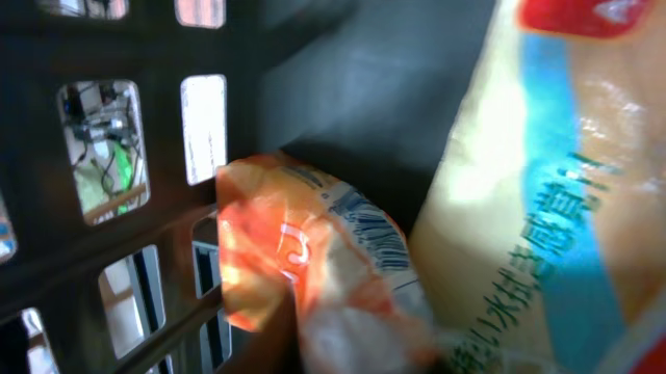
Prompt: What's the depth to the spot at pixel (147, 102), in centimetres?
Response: 6.0

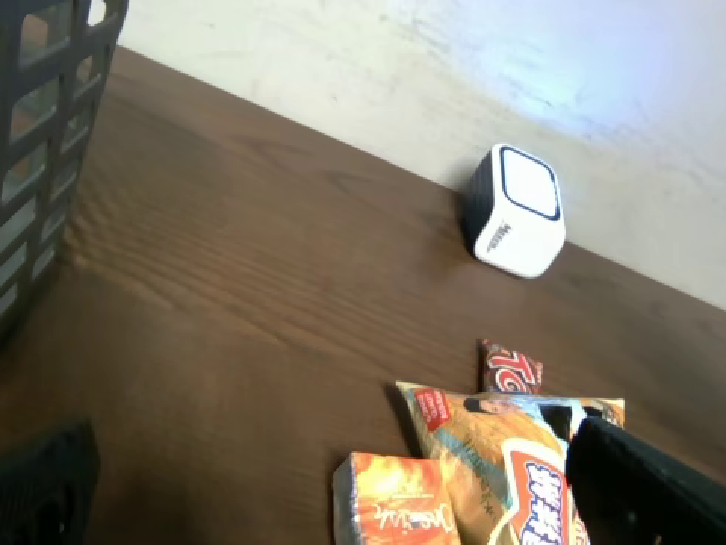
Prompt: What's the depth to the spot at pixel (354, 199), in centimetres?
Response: 48.8

